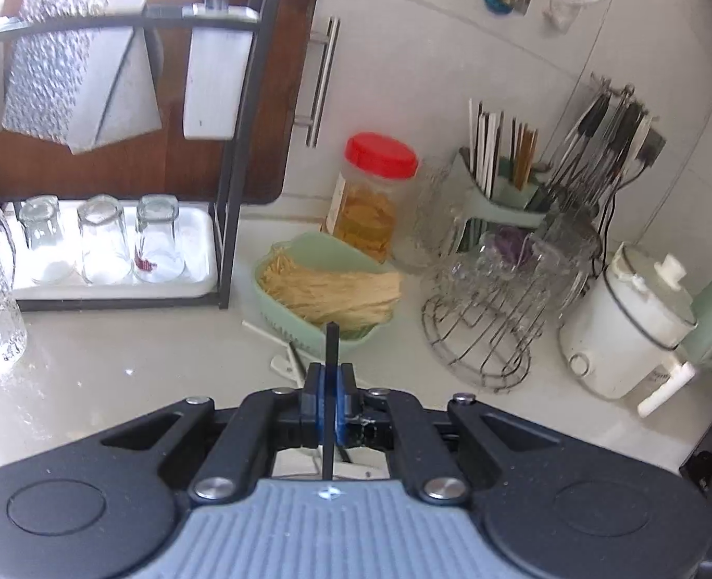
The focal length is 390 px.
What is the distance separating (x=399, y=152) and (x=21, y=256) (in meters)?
0.470

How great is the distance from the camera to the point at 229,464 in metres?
0.065

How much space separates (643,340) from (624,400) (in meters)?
0.154

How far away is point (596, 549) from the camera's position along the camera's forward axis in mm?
42

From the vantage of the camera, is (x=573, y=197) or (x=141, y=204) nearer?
(x=141, y=204)

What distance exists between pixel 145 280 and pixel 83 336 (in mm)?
94

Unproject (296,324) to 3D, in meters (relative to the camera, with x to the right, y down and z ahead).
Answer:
(-0.056, 0.033, 0.361)

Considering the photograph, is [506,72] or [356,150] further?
[506,72]

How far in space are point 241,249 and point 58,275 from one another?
0.238 metres

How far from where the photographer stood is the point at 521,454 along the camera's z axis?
0.070 metres

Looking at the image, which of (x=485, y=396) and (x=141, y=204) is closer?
(x=141, y=204)

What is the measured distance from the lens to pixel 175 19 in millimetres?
199

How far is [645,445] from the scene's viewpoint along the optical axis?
17.66 inches

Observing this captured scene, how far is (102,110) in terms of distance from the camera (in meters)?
0.236

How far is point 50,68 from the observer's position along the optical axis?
7.37 inches

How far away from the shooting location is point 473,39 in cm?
43.2

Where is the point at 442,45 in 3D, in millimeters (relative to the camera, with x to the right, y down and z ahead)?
(118, -316, 430)

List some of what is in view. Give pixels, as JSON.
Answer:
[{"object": "thin black chopstick", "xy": [332, 366]}]
